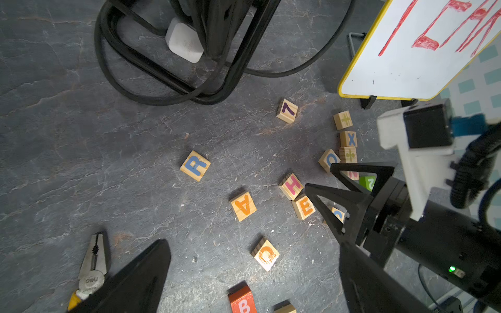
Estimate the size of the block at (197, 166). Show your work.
Actual size ≈ 3.0 cm
Opposite edges: (186, 159), (205, 172)
Apparent size = √((205 − 186)² + (172 − 159)²) = 23 px
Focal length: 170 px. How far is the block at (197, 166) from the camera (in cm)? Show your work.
Distance from the camera = focal length × actual size ÷ apparent size = 170 × 3.0 ÷ 23 = 22.2 cm
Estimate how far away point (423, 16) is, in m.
0.268
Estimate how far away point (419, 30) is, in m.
0.285
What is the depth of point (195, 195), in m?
0.242
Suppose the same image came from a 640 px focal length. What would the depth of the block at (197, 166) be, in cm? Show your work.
Distance from the camera = focal length × actual size ÷ apparent size = 640 × 3.0 ÷ 23 = 83.5 cm
